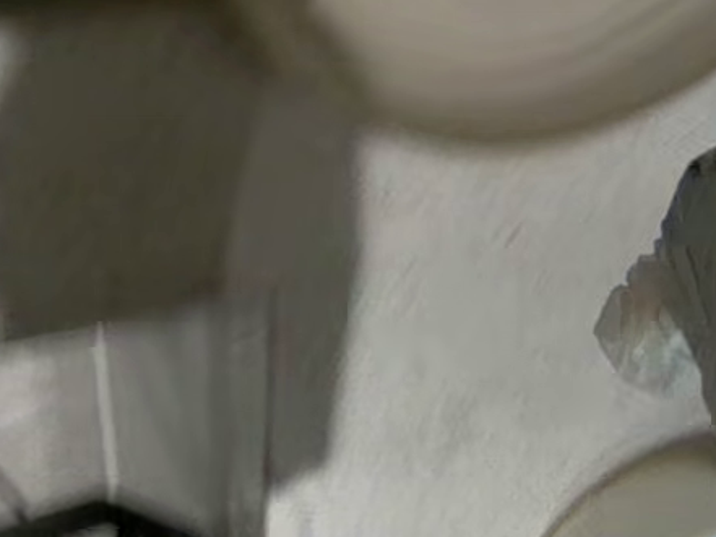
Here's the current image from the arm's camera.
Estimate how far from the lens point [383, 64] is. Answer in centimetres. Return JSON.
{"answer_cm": 27.1}
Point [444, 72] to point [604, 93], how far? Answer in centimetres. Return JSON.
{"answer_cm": 4.6}
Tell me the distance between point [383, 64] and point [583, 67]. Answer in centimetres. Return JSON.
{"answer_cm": 6.0}
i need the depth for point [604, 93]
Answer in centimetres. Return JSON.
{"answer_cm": 29.5}
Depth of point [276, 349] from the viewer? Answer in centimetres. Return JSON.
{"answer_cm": 33.0}
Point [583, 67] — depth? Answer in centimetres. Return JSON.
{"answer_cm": 29.5}
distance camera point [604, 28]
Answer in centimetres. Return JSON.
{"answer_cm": 29.6}
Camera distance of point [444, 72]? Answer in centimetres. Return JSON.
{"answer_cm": 28.1}
